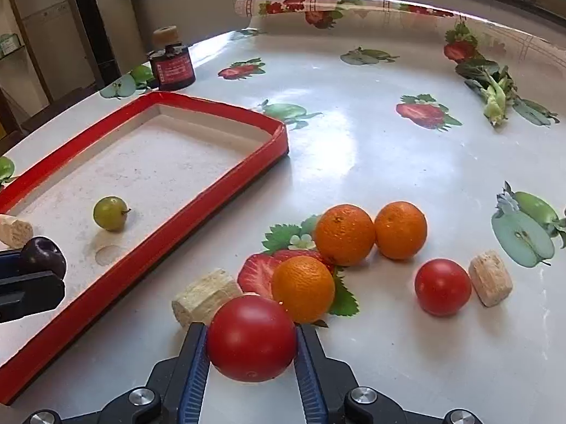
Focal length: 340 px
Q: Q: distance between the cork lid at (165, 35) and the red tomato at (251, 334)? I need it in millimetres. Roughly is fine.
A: approx. 423 mm
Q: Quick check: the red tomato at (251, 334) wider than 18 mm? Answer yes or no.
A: yes
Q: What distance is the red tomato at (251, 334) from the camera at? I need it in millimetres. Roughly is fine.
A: approx. 103 mm
